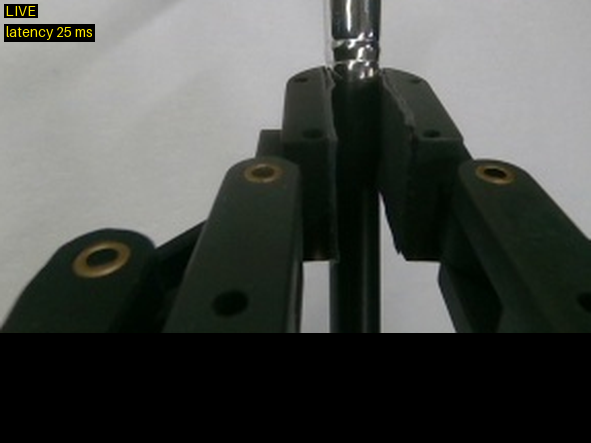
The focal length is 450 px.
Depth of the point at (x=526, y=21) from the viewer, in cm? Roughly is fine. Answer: 26 cm
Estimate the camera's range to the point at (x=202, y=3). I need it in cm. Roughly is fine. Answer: 22 cm
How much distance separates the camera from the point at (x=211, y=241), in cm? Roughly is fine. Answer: 7 cm
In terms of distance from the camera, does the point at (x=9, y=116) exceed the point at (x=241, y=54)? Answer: no
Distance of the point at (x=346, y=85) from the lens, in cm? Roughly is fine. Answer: 11 cm
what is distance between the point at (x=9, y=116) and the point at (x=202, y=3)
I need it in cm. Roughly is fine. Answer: 10 cm
